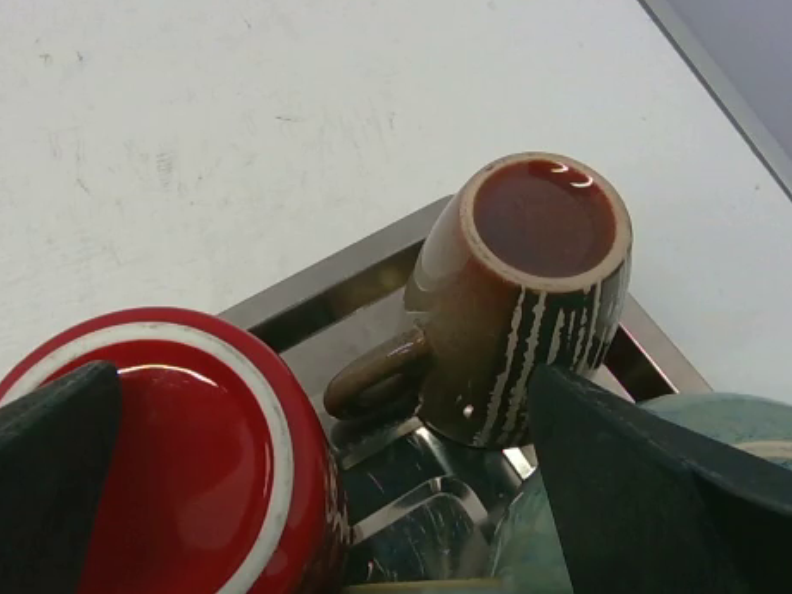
Which side of the brown mug seen at (524, 298) would I tap, right or left as seen in the image, to move it closer to the red mug seen at (179, 505)? -> right
In a mirrored, selfie-style preview of this shot, which way from the teal mug seen at (782, 445) is the red mug seen at (179, 505): left or right? -> right
